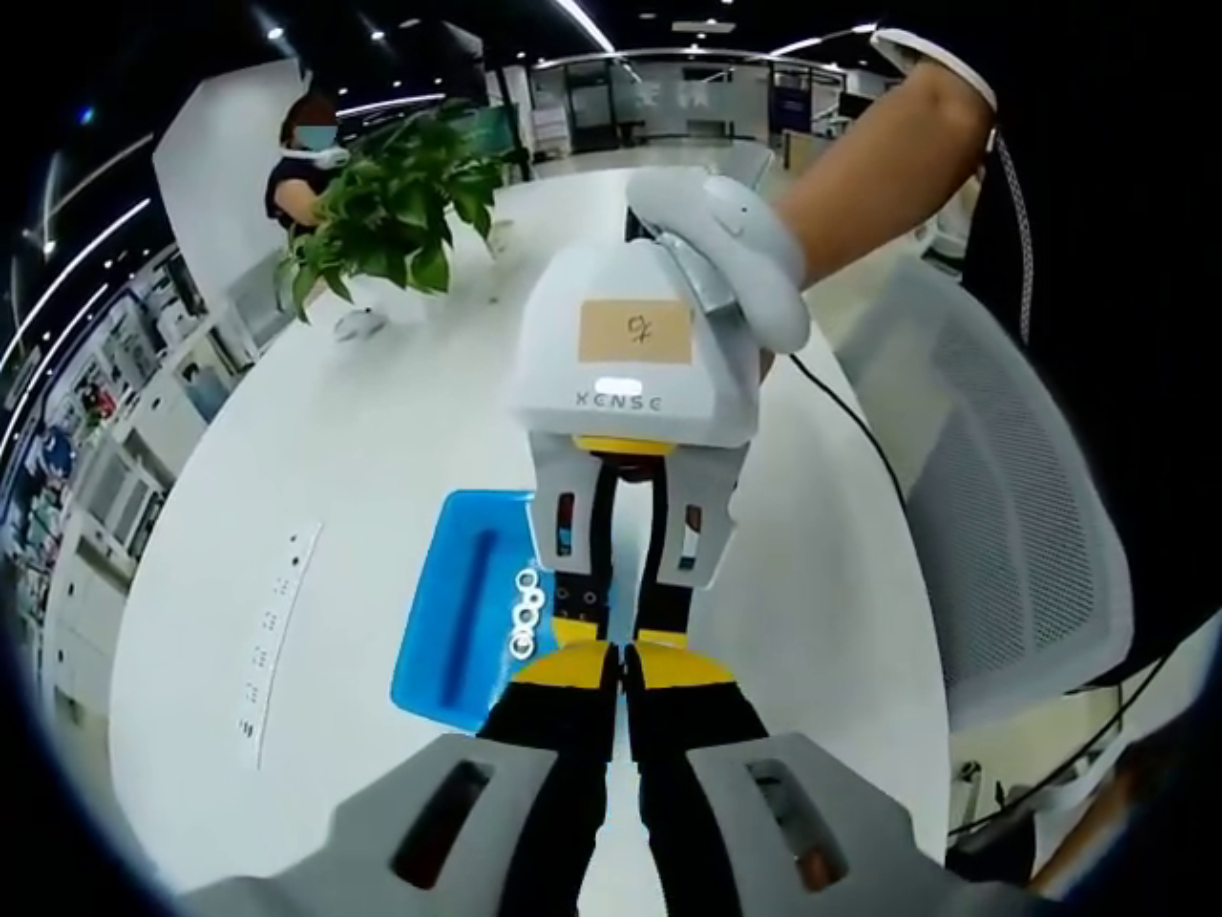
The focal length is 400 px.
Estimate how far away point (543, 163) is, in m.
4.98
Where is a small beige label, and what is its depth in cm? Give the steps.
Position in the image: (621, 329)
Endpoints: (581, 332), (690, 332)
Size in pixels = 690 − 581 = 109 px
Actual size ≈ 2.5 cm
Depth = focal length × actual size / size in pixels = 400 × 2.5 / 109 = 9.2 cm
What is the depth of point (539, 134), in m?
4.85
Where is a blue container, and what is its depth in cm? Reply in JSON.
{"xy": [455, 667], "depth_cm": 24.7}
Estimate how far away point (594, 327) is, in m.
0.09
